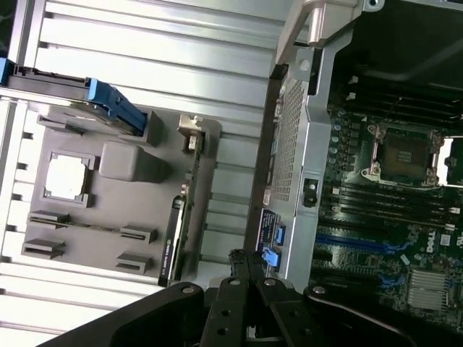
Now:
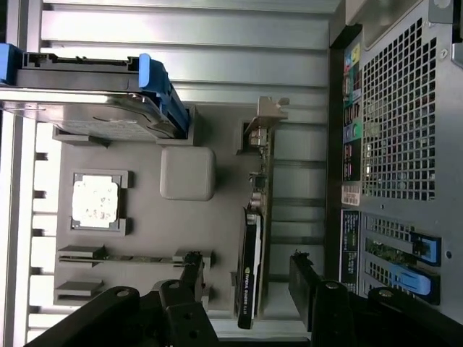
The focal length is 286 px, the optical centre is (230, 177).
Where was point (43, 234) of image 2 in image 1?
[20, 199]
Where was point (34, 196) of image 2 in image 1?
[17, 167]
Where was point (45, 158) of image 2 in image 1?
[31, 137]
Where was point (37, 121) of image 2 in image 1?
[27, 108]
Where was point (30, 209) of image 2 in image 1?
[13, 177]
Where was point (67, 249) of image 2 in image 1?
[38, 212]
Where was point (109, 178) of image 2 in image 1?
[79, 159]
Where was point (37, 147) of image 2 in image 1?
[25, 128]
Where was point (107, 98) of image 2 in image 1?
[69, 103]
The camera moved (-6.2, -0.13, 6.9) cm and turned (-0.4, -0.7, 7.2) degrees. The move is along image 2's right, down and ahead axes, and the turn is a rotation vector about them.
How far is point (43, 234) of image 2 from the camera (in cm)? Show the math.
In image 1: (20, 199)
Lens distortion: small
Without the rotation = (20, 199) rotated by (0.4, 0.7, -7.2) degrees = (30, 222)
Shift in x = 30 - 43 = -13 px
Pixels from centre = 30 - 230 = -200 px
Depth = (focal length * move right - pixels from centre * move ahead) / shift = (286 * (-6.2) - (-200) * 6.9) / (-13) = (-1773.2 - (-1380)) / (-13) = -393.2 / (-13) = 30.2 cm
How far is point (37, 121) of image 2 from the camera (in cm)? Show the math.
In image 1: (27, 108)
Lens distortion: small
Without the rotation = (27, 108) rotated by (0.4, 0.7, -7.2) degrees = (25, 132)
Shift in x = 25 - 37 = -12 px
Pixels from centre = 25 - 230 = -205 px
Depth = (focal length * move right - pixels from centre * move ahead) / shift = (286 * (-6.2) - (-205) * 6.9) / (-12) = (-1773.2 - (-1414.5)) / (-12) = -358.7 / (-12) = 29.9 cm
